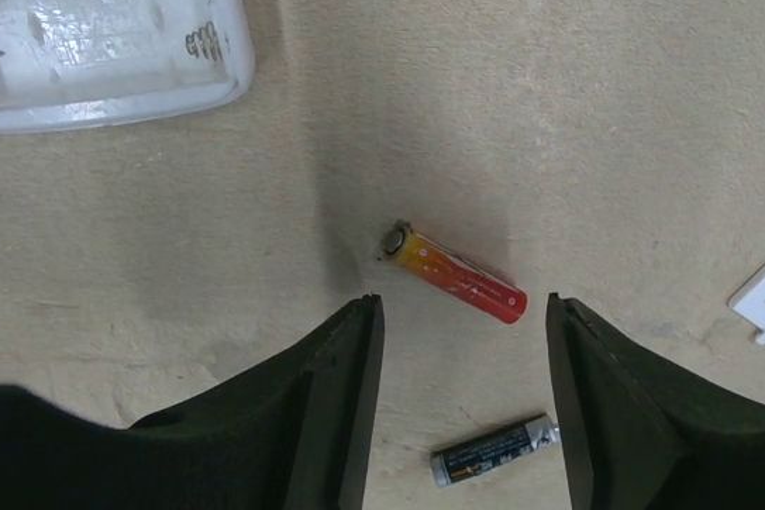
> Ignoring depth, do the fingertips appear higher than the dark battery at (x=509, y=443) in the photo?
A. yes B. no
A. yes
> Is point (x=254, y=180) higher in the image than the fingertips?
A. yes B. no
A. yes
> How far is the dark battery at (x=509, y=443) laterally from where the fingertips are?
right: 0.013 m
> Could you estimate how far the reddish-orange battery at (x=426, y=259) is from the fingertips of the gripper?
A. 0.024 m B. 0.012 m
B. 0.012 m
